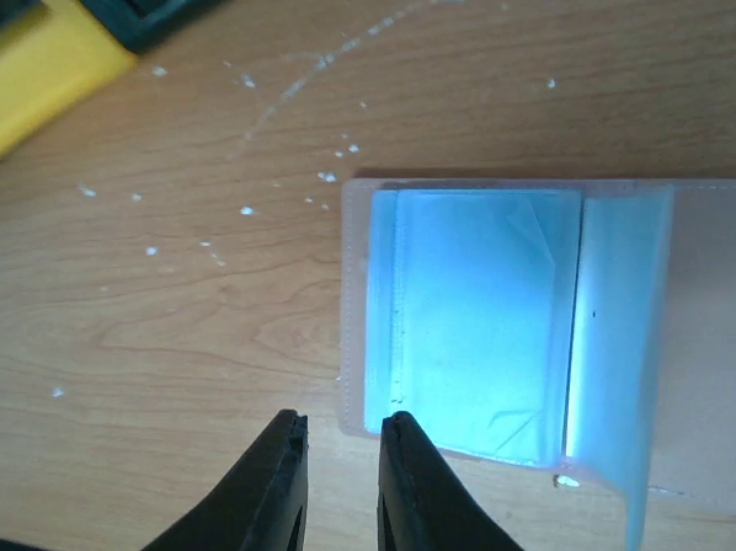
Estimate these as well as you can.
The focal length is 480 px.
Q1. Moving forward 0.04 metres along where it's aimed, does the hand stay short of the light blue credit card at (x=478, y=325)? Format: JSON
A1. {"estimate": true}

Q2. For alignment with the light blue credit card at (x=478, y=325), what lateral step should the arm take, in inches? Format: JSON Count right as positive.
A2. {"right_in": 1.8}

